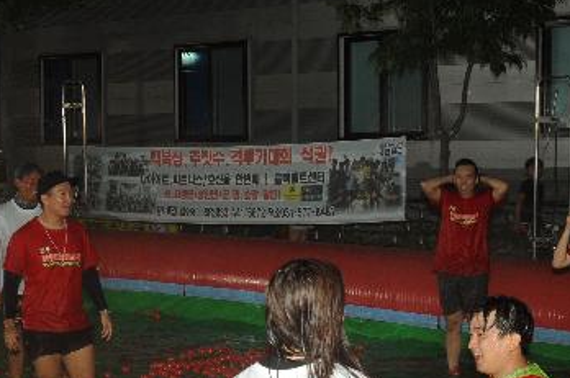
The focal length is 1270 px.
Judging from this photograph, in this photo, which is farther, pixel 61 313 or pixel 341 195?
pixel 341 195

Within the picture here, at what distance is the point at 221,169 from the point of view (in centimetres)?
2025

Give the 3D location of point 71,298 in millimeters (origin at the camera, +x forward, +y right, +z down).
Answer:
(9062, -1533, 787)

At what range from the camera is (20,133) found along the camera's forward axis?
95.6 ft

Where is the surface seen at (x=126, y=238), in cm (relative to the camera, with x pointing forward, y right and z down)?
(1908, -238, 74)

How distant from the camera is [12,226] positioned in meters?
11.3

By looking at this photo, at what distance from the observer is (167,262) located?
18.1 m

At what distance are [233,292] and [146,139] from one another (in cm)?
981

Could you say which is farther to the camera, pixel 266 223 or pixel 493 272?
pixel 266 223

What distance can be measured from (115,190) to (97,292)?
40.6 ft

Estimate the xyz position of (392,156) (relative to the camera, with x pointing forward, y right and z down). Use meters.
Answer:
(18.41, 1.54, -0.47)

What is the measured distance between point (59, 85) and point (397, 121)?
8.86 metres

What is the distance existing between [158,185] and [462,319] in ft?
29.4

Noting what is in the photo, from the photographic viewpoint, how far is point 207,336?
15.8 meters

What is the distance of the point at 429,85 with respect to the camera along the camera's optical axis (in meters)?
21.6

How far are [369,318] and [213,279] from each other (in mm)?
2635

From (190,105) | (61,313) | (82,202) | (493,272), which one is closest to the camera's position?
(61,313)

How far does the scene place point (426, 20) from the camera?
61.4 feet

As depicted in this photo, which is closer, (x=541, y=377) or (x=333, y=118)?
(x=541, y=377)

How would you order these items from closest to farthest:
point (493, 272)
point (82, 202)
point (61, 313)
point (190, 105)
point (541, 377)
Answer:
1. point (541, 377)
2. point (61, 313)
3. point (493, 272)
4. point (82, 202)
5. point (190, 105)

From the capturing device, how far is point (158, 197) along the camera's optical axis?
2102cm

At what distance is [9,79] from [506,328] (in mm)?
25108

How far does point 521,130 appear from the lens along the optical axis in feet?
69.3
